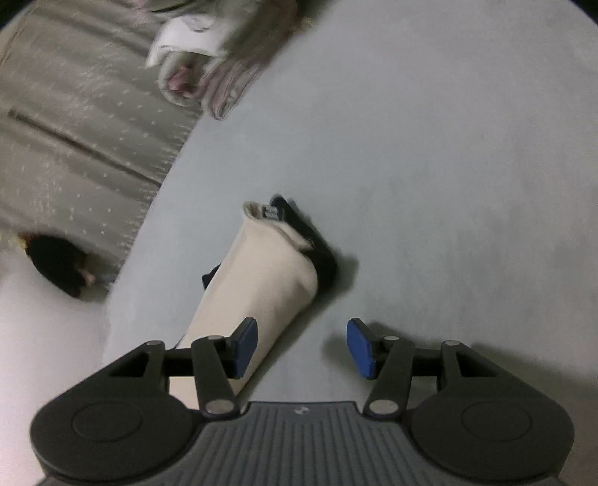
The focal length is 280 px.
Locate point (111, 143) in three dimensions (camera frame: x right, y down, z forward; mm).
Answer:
(-1659, -1001, 1883)

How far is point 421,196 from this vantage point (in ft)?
0.596

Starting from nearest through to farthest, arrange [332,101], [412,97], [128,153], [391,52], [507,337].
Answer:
1. [507,337]
2. [412,97]
3. [391,52]
4. [332,101]
5. [128,153]

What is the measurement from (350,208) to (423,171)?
0.072m

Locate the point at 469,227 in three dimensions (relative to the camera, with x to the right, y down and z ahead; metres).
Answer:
(0.103, -0.018, 0.146)

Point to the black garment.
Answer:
(318, 254)

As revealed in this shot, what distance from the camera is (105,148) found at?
1.882m

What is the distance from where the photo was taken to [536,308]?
0.333 ft

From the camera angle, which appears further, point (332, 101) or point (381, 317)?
point (332, 101)

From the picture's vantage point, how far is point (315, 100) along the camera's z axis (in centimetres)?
35.4

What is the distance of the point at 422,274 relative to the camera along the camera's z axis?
16.3 cm

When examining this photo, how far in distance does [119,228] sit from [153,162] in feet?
2.464

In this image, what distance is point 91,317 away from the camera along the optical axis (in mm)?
2197

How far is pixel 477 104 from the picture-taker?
0.520 ft

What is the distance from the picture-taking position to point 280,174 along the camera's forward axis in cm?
35.0

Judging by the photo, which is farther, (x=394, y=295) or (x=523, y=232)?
(x=394, y=295)

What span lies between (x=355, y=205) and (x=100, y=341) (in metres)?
2.841

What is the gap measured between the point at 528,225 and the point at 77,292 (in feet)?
10.397
